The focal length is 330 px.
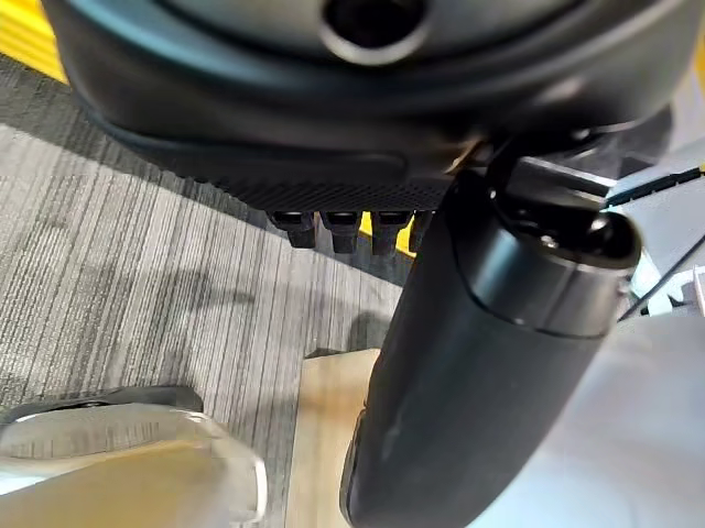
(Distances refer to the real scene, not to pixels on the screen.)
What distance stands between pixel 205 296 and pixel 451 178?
57.2 centimetres

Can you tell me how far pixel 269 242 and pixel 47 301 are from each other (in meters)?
0.33

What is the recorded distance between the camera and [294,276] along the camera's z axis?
67.0cm

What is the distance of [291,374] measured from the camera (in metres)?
0.63

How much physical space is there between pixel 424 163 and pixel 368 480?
0.300ft

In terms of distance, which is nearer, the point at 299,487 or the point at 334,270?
the point at 299,487

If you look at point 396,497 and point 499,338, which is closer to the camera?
point 499,338

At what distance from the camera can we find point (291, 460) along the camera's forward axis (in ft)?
1.92

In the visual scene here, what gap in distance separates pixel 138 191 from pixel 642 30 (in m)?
0.66

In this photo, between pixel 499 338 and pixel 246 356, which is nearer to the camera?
pixel 499 338

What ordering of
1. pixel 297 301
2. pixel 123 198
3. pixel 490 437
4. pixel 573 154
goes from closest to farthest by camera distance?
pixel 573 154 < pixel 490 437 < pixel 123 198 < pixel 297 301

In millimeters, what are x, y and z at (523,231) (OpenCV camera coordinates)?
(29, -8, 62)

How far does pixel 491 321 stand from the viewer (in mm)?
66

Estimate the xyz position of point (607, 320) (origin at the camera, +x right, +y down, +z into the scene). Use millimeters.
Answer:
(46, 8, 65)

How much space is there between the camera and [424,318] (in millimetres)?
77

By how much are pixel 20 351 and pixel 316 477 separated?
17.46 inches

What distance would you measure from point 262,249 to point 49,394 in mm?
362

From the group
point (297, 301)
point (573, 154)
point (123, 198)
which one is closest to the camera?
point (573, 154)

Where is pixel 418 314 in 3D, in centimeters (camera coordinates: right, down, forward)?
(1.2, 0.9, 7.8)

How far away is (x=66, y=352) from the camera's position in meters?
0.45

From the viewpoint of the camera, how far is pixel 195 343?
0.54m

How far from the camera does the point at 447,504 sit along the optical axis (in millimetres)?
94

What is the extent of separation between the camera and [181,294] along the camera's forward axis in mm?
543
